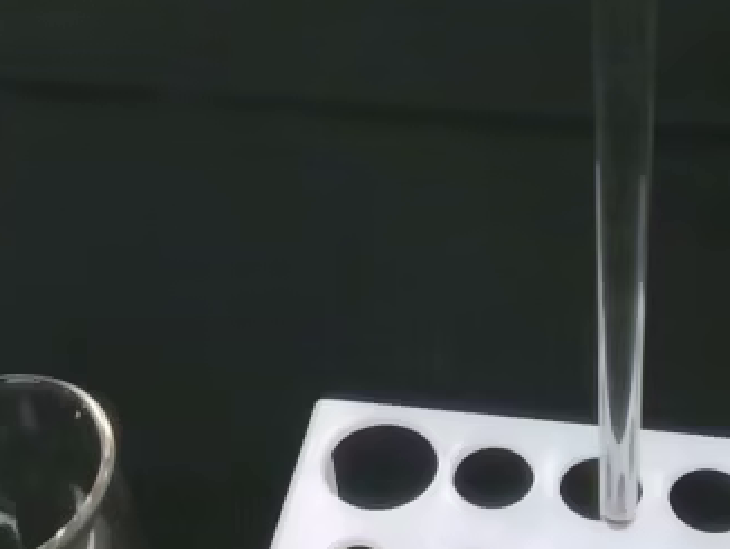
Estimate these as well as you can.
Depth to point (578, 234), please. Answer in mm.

The depth is 559 mm.

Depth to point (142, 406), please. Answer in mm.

The depth is 513 mm.

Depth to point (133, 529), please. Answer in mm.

The depth is 396 mm.

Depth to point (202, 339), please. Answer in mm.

The depth is 536 mm.

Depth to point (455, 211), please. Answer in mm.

The depth is 576 mm.

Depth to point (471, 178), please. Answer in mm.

The depth is 590 mm.

